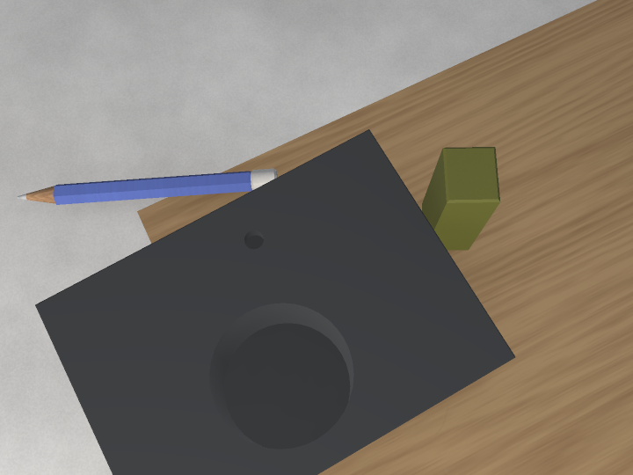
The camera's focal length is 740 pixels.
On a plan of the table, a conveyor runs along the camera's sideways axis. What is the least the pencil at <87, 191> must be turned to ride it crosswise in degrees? 88
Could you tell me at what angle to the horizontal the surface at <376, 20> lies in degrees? 0
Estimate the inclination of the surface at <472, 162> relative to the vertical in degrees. 90
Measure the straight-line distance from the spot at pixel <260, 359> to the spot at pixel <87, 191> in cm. 10
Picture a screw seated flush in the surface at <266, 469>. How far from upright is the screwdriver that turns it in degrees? 0
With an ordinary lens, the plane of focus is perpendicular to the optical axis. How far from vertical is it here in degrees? 73
